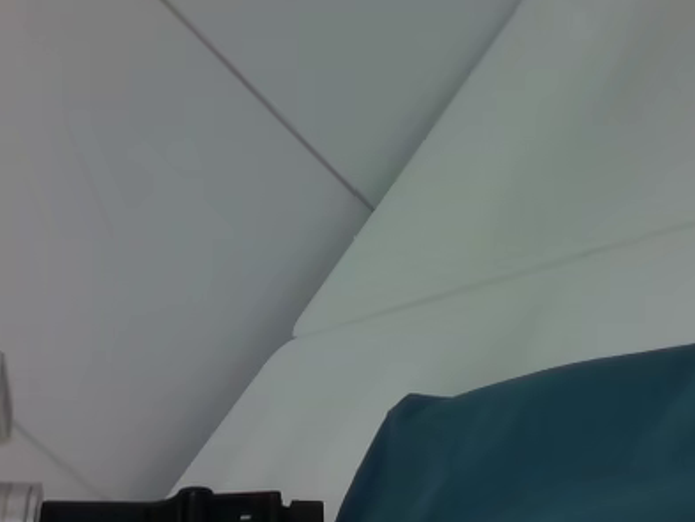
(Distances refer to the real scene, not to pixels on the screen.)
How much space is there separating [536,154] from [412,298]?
0.157 meters

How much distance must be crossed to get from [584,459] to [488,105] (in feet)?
2.109

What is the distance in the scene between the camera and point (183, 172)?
3.472ft

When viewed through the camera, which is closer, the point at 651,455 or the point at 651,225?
the point at 651,455

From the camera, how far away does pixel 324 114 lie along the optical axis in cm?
114.1

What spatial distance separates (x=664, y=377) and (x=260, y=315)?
2.041 feet

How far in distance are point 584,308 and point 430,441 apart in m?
0.118

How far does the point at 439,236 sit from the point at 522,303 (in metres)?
0.230

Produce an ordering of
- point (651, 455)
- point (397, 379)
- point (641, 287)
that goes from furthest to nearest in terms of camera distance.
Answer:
point (397, 379), point (641, 287), point (651, 455)

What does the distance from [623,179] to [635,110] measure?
0.308 feet

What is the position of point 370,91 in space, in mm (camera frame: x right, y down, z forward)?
(25, -187, 1171)

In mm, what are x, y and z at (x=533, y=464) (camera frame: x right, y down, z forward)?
(91, 100, 532)

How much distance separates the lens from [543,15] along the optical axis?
1.186 meters

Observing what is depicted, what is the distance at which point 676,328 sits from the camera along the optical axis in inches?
21.12

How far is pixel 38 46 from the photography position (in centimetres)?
100.5

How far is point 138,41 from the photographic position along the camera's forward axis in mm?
1053

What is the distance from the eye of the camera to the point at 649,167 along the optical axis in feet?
2.275

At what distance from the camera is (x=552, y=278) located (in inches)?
26.92

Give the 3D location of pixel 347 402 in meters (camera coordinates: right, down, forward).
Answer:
(0.000, 0.105, 0.800)

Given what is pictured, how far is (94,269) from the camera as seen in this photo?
3.297 ft

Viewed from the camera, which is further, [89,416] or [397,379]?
[89,416]

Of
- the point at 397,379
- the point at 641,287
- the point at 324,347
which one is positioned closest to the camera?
the point at 641,287

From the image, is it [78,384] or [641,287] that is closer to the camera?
[641,287]
